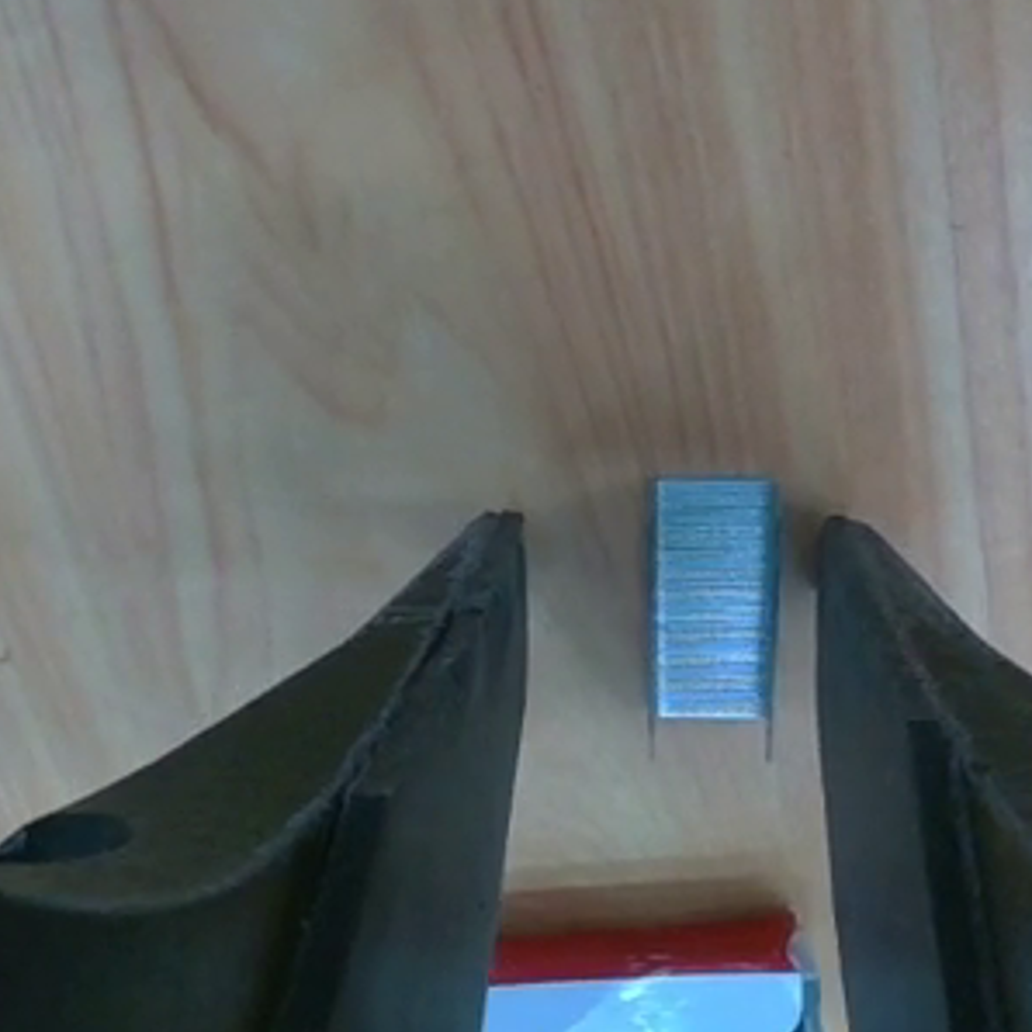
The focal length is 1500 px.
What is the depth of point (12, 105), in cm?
13.5
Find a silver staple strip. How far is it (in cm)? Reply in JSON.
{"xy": [711, 514], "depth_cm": 14.9}
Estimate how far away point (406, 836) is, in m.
0.081
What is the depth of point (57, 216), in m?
0.139
